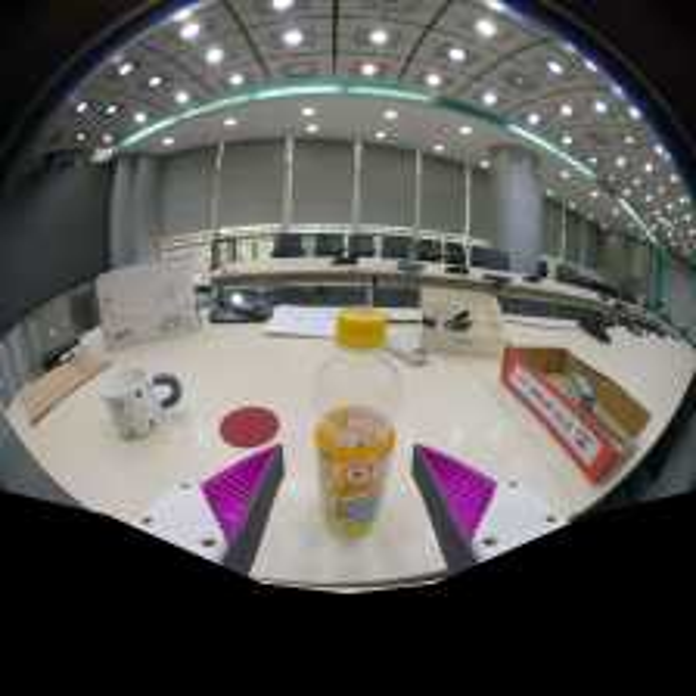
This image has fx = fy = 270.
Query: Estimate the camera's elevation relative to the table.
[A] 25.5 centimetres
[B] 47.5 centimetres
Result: A
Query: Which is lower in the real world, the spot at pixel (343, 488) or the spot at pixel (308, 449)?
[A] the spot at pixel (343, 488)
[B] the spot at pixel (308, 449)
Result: B
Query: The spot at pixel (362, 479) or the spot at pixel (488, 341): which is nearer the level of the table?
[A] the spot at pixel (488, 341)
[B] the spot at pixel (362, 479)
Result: A
